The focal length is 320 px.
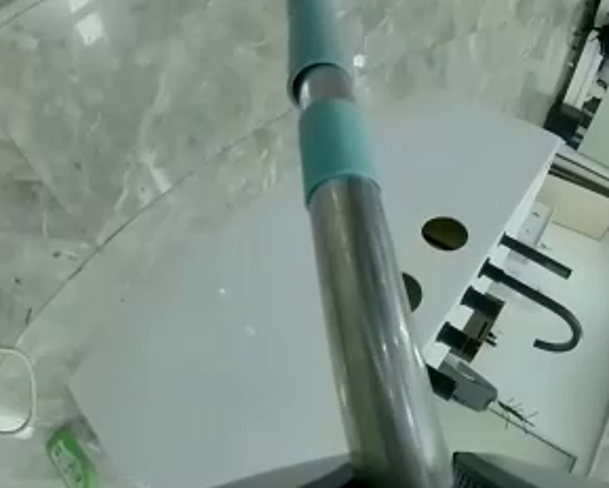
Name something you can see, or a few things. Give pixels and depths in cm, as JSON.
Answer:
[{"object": "metal pole", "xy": [363, 320], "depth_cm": 10.5}]

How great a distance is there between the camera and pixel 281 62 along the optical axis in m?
0.725

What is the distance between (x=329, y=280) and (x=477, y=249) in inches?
24.88

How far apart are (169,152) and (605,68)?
17.597ft

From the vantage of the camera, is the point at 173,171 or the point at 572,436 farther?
the point at 572,436

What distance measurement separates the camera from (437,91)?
113.9 centimetres

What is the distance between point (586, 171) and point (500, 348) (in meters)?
3.403

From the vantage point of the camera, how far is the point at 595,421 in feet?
7.765

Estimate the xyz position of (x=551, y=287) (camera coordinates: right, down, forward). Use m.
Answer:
(3.521, 0.530, 3.643)

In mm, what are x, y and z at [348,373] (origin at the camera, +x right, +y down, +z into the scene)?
(13, 43, 101)

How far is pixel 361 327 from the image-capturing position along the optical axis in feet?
0.343

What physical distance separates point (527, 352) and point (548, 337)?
0.416 meters

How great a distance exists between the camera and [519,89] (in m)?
2.130

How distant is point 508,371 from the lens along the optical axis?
3.135 m

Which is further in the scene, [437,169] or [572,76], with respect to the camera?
[572,76]

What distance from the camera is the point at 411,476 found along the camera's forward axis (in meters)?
0.078

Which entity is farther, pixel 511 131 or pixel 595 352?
pixel 595 352

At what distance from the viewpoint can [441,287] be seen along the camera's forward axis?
59.0 centimetres
